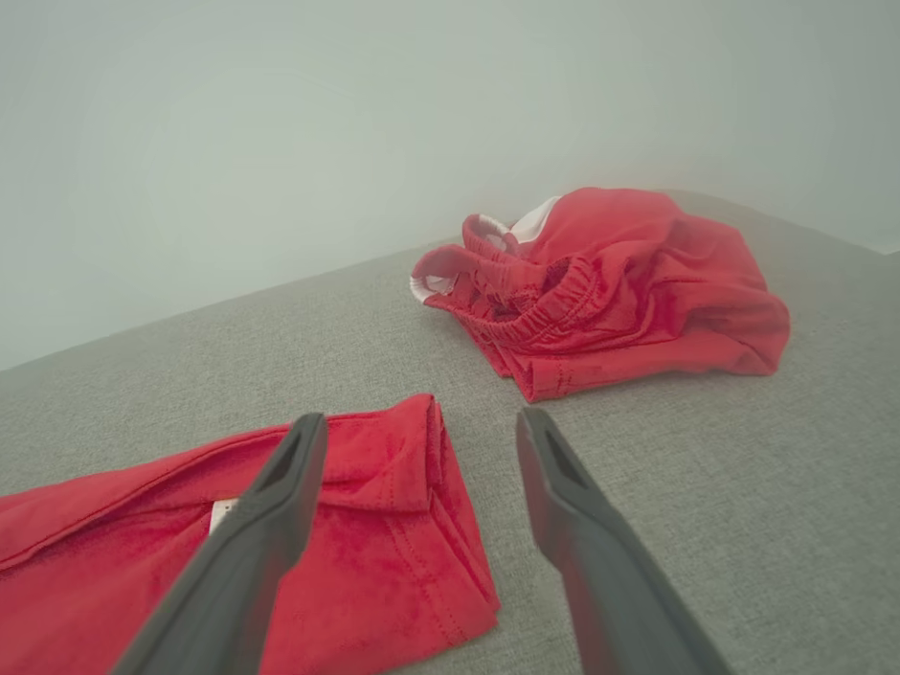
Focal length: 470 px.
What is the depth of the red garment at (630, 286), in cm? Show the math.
Physical span ≈ 16.3 cm
Edges: (440, 308), (760, 272)
Span in the image = √((760 − 440)² + (308 − 272)²) = 322 px
Depth = focal length × physical span ÷ span in the image = 470 × 16.3 ÷ 322 = 23.8 cm
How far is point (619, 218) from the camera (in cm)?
26.5
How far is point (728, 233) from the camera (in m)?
0.242
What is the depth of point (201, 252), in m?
0.589
